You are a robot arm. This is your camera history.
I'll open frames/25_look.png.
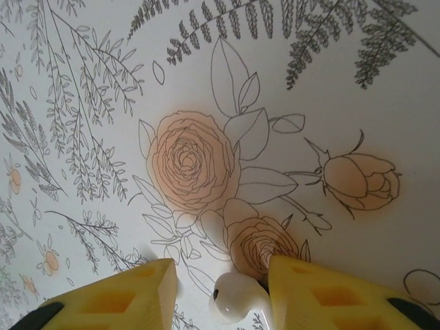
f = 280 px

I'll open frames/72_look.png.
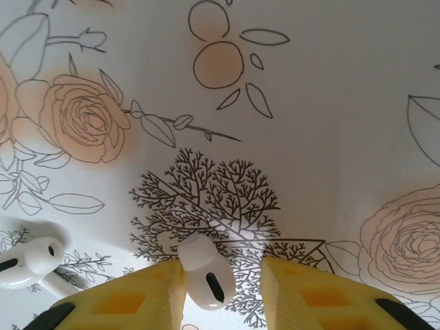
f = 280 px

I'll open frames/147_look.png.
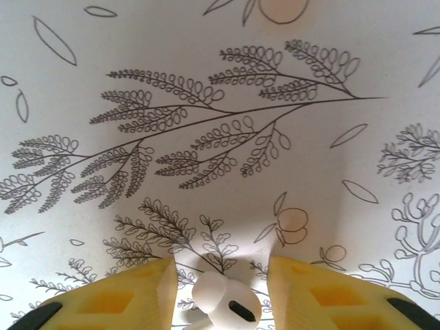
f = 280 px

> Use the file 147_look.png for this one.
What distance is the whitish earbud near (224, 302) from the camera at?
about 8.3 centimetres
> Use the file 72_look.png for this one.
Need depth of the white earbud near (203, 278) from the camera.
about 8.0 centimetres
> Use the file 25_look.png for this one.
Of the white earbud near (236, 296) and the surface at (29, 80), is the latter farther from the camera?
yes
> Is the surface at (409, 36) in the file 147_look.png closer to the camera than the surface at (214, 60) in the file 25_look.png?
yes
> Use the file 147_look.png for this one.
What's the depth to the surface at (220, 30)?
about 6.6 centimetres
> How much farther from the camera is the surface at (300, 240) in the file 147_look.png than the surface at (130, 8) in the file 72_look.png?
2.2 centimetres
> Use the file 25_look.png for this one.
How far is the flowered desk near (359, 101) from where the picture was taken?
about 7.2 centimetres
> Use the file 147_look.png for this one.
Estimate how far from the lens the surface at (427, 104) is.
about 7.3 centimetres
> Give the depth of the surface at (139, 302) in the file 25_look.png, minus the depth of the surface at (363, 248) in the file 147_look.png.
-2.6 centimetres
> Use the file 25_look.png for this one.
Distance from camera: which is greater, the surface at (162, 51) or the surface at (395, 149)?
the surface at (162, 51)
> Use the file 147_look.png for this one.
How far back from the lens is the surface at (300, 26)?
about 6.6 centimetres
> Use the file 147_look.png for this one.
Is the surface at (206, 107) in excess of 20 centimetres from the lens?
no
